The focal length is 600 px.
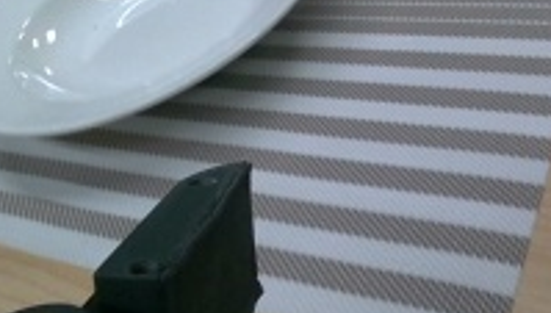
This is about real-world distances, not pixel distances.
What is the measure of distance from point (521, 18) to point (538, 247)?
0.411 ft

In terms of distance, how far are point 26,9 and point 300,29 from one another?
0.167 meters

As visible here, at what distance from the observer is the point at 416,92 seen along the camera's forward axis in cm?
25.7

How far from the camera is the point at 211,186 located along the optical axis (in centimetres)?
9.2

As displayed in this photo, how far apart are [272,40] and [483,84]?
12.2cm

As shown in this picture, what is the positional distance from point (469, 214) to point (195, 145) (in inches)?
5.36

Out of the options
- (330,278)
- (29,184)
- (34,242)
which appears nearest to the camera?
(330,278)

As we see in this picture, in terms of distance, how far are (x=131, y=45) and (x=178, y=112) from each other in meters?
0.070

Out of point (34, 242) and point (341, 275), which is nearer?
point (341, 275)

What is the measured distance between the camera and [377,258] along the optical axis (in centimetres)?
21.0

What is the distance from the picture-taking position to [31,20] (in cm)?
37.7

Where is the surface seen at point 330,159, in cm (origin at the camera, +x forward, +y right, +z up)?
(25.0, 2.4, -0.1)

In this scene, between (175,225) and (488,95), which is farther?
(488,95)

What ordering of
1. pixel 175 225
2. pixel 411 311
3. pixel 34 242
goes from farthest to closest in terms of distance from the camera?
pixel 34 242, pixel 411 311, pixel 175 225

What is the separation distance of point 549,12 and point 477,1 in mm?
37

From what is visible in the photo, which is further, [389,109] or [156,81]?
[156,81]

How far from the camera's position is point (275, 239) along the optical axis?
0.234 metres

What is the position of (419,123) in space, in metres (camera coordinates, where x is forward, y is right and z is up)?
(0.245, 0.060, 0.014)

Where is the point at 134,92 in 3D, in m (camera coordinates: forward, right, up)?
(0.293, -0.062, 0.029)

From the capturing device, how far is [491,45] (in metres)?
0.259

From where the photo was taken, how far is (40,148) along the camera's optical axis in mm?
336

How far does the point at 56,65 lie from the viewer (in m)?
0.362

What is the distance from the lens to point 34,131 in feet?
0.922
